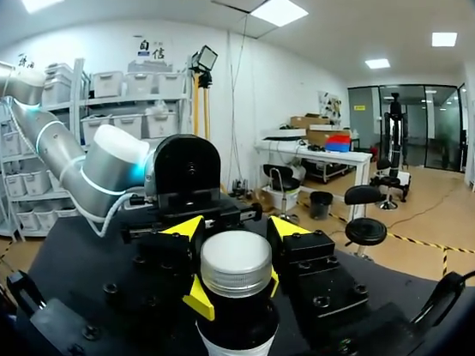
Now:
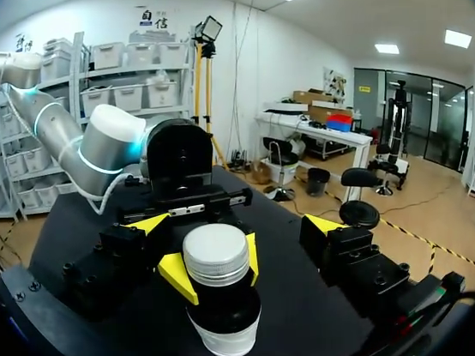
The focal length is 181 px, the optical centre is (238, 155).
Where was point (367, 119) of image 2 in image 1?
[365, 138]
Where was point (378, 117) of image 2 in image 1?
[376, 134]
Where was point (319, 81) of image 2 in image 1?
[315, 105]
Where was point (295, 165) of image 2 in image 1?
[297, 191]
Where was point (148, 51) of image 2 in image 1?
[147, 81]
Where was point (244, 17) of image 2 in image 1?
[238, 46]
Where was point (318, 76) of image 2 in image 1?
[313, 100]
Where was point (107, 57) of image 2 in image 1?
[107, 86]
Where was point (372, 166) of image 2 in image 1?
[374, 183]
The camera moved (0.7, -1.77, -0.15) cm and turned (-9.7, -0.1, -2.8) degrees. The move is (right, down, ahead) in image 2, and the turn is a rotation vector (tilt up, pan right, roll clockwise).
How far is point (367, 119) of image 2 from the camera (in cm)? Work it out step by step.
In image 1: (365, 138)
Lens distortion: too large to triangulate
Estimated depth ≈ 435.4 cm
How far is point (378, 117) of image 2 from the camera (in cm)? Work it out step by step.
In image 1: (376, 134)
Lens distortion: too large to triangulate
Estimated depth ≈ 402.1 cm
